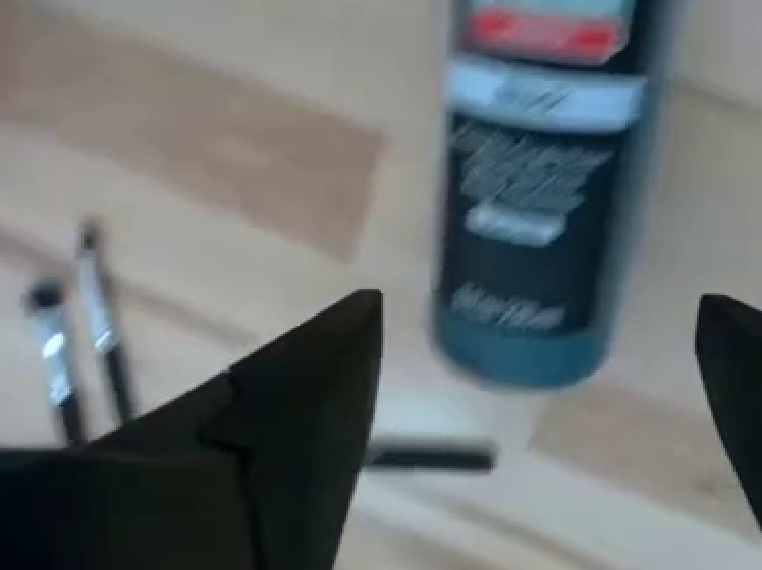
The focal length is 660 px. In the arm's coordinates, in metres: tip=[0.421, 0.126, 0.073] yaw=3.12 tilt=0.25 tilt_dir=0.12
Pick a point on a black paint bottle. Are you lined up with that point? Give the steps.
Black paint bottle: pixel (551, 102)
Going straight down, the gripper lands at: (571, 231)
Error right in the picture ≈ -0.006 m
Error up in the picture ≈ 0.028 m
Picture right, in the arm's axes = (cos(yaw), sin(yaw)) = (cos(3.12), sin(3.12)) = (-1.000, 0.022)
Picture up, in the arm's axes = (-sin(yaw), cos(yaw)) = (-0.022, -1.000)
Move = error right · picture right + error up · picture up = -0.006 · (-1.000, 0.022) + 0.028 · (-0.022, -1.000) = (0.005, -0.028) m
Goal = tip + move = (0.421, 0.126) + (0.005, -0.028) = (0.426, 0.098) m
Length of the move = √(0.005² + (-0.028)²) = 0.028 m
Lined up (within 0.02 m)? 0.028 ≥ 0.02, so no
